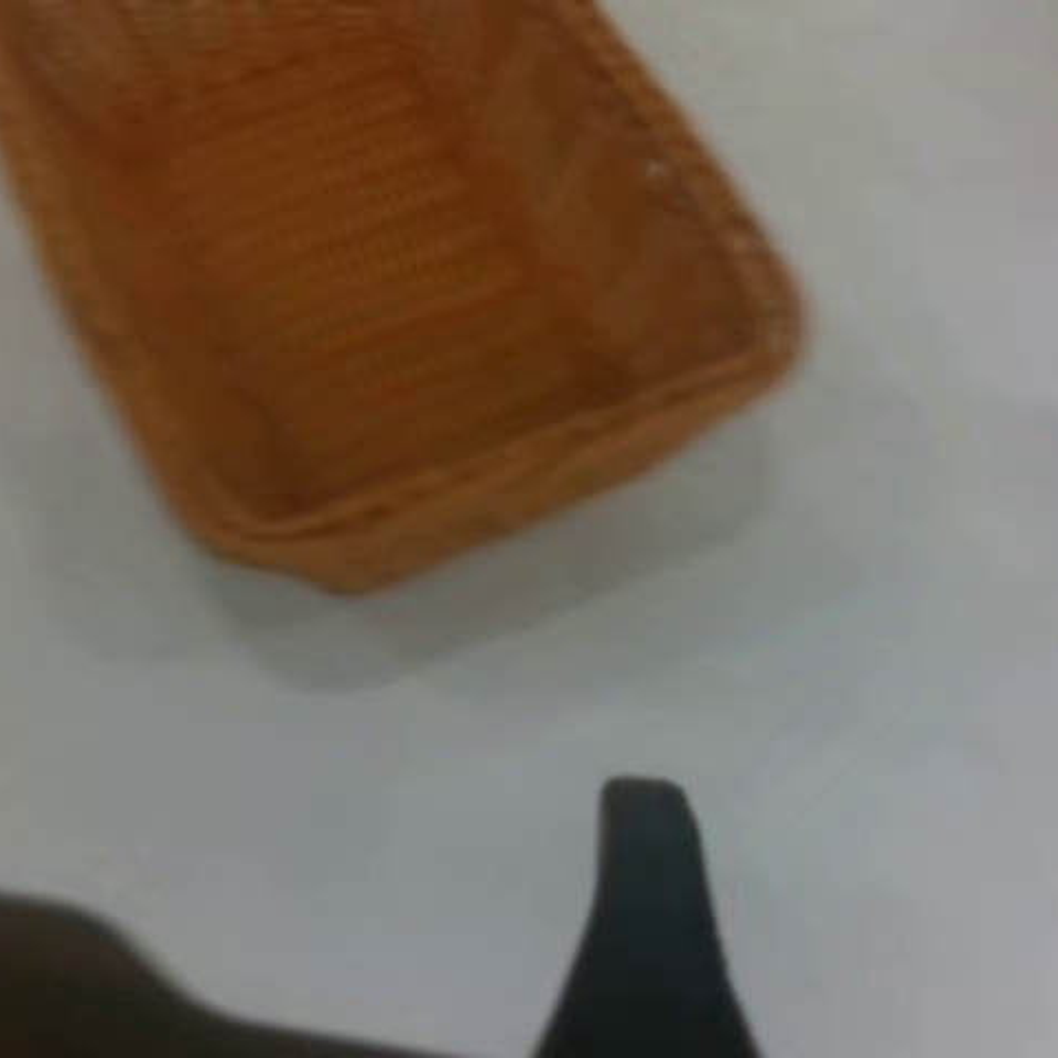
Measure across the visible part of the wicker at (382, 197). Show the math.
Real size: about 19.7 cm
Endpoints: (84, 330), (648, 79)
Size in the image = sqrt((648 - 84)^2 + (330 - 79)^2) = 617 px
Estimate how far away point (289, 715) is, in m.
0.433
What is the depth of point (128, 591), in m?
0.452
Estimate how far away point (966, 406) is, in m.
0.480
